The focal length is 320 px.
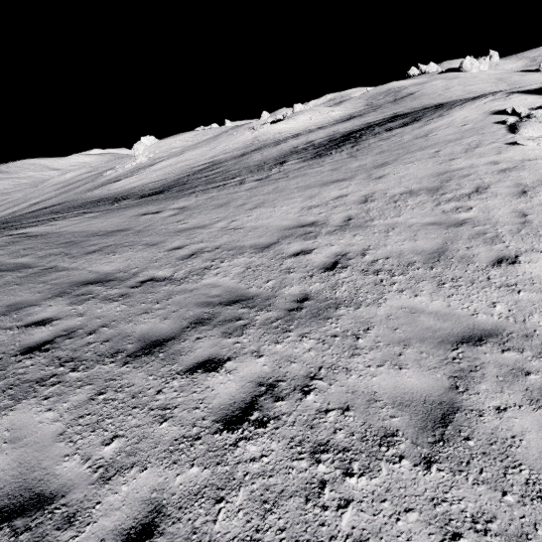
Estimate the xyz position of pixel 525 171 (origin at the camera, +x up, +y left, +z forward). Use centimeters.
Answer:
(305, -775, 957)

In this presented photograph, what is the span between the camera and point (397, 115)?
92.2ft

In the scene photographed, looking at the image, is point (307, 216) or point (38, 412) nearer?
point (38, 412)

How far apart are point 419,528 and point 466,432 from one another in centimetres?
116

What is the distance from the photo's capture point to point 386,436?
11.4 ft

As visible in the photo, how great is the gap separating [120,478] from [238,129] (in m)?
52.9

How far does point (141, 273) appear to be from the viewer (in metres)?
8.43

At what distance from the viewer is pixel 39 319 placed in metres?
6.59

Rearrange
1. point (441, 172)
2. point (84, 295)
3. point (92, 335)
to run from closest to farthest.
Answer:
point (92, 335) → point (84, 295) → point (441, 172)

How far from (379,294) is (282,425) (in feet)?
10.7

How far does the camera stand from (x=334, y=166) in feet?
50.3

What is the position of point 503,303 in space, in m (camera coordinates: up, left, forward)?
(-0.51, -3.81, 5.26)

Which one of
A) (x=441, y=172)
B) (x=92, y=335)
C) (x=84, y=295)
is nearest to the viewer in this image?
(x=92, y=335)

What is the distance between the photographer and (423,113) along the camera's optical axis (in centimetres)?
2126

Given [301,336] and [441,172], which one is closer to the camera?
[301,336]

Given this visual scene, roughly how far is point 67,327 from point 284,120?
45.3 m

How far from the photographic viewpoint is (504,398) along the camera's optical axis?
3.73 metres

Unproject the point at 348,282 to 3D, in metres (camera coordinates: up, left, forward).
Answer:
(-0.22, -1.58, 6.49)

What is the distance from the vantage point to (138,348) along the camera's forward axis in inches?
206

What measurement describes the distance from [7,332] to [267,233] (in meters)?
6.45

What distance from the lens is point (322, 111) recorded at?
1765 inches

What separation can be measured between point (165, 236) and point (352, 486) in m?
9.64

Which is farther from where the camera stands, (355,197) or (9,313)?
(355,197)
